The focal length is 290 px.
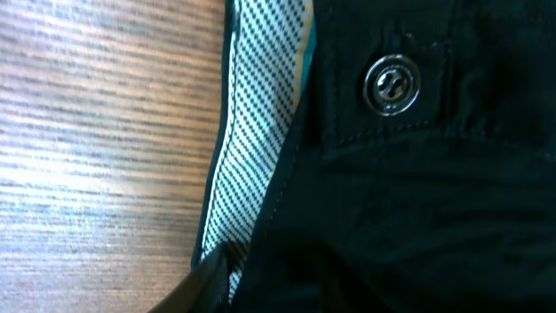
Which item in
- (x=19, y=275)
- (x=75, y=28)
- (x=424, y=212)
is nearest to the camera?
(x=75, y=28)

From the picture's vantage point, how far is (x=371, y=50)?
0.080 metres

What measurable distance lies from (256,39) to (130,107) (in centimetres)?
3.7

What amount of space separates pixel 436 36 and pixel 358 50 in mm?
26

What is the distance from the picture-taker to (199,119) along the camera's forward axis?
0.080 m

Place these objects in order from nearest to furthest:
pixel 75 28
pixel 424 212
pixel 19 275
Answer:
pixel 75 28, pixel 19 275, pixel 424 212

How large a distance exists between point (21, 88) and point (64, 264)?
2.19 inches

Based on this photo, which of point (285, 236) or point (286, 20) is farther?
point (285, 236)

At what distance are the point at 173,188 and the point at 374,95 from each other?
6.7 centimetres

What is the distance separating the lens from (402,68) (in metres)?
0.085

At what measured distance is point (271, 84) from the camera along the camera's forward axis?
76 mm

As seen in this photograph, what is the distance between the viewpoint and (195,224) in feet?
0.309

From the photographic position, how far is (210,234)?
0.090 metres

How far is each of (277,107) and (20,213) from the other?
7.9 centimetres

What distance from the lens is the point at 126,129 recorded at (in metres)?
0.077

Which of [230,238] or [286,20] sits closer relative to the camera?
[286,20]

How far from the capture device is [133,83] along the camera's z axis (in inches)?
2.85

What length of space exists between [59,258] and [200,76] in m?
0.073

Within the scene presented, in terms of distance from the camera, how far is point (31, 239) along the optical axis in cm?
8.4

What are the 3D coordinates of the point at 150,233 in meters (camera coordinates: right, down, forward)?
(-0.041, 0.025, 0.092)

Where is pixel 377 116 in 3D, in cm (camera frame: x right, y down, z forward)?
(3.1, -1.2, 9.1)

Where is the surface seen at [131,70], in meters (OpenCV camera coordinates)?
(-0.036, -0.021, 0.071)

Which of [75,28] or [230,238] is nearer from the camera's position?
[75,28]
